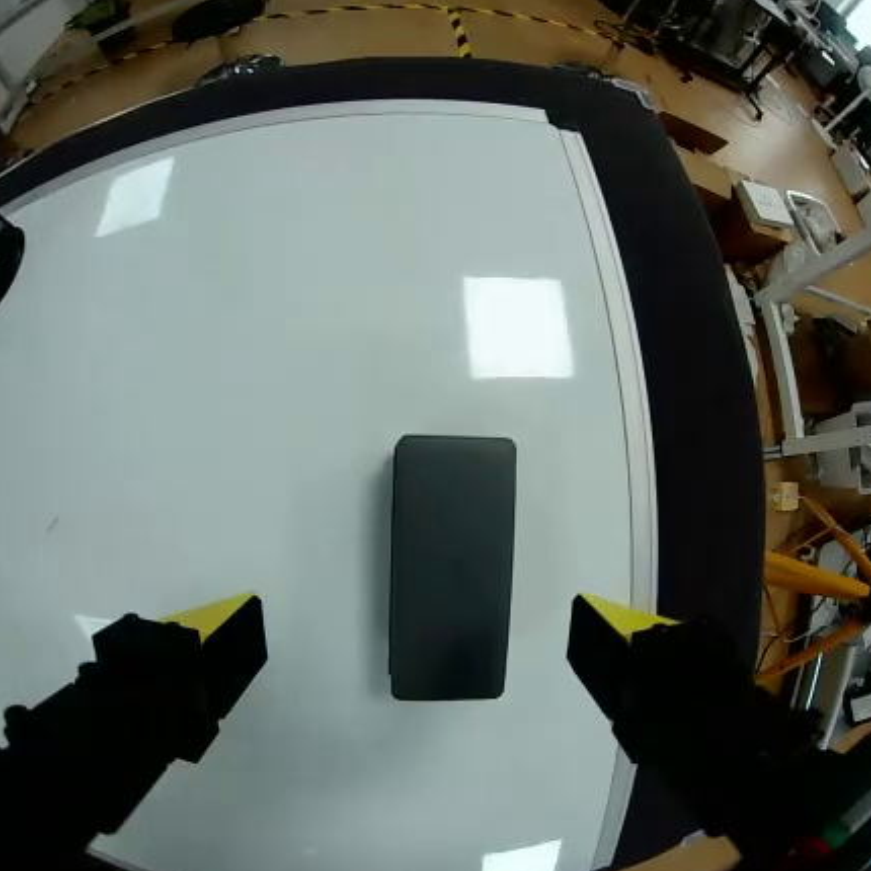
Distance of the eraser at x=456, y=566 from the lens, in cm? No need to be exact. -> Maybe 16 centimeters.
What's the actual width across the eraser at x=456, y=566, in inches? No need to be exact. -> Probably around 2 inches.
